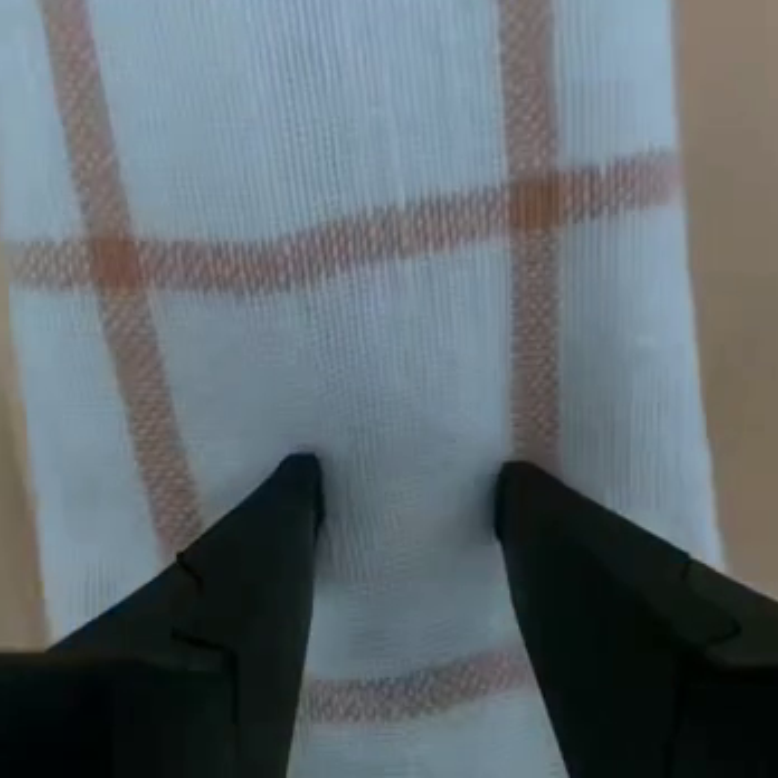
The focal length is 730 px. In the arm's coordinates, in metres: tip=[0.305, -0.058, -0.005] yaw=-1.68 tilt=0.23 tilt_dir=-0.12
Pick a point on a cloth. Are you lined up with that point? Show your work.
Cloth: pixel (349, 175)
Where the gripper would land: (412, 496)
Error right in the image ≈ -0.010 m
Error up in the image ≈ 0.048 m
Image right, in the arm's axes = (cos(yaw), sin(yaw)) = (cos(-1.68), sin(-1.68)) = (-0.109, -0.994)
Image up, in the arm's axes = (-sin(yaw), cos(yaw)) = (0.994, -0.109)
Move = error right × image right + error up × image up = -0.010 × (-0.109, -0.994) + 0.048 × (0.994, -0.109) = (0.049, 0.005) m
New position = tip + move = (0.305, -0.058) + (0.049, 0.005) = (0.354, -0.053) m
Distance to move = √(0.049² + 0.005²) = 0.049 m
Lined up (within 0.02 m)? 0.049 ≥ 0.02, so no
